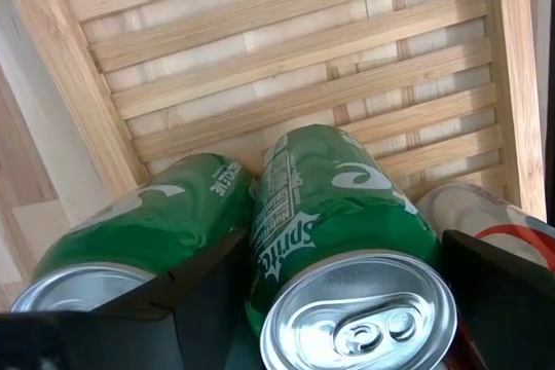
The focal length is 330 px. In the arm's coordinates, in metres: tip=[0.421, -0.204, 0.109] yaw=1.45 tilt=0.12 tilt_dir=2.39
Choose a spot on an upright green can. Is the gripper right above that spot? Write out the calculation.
Upright green can: pixel (341, 268)
Where the gripper would land: (355, 241)
Gap right in the picture ≈ -0.008 m
Gap up in the picture ≈ 0.006 m, ignoring height (the point only appears below the landing spot because of the viewpoint)
Picture right, in the arm's axes = (cos(yaw), sin(yaw)) = (cos(1.45), sin(1.45)) = (0.121, 0.993)
Picture up, in the arm's axes = (-sin(yaw), cos(yaw)) = (-0.993, 0.121)
Move = gap right × picture right + gap up × picture up = -0.008 × (0.121, 0.993) + 0.006 × (-0.993, 0.121) = (-0.007, -0.007) m
Target = tip + move = (0.421, -0.204) + (-0.007, -0.007) = (0.414, -0.211) m
Distance to move = √((-0.007)² + (-0.007)²) = 0.010 m
Lined up (within 0.02 m)? 0.010 < 0.02, so yes
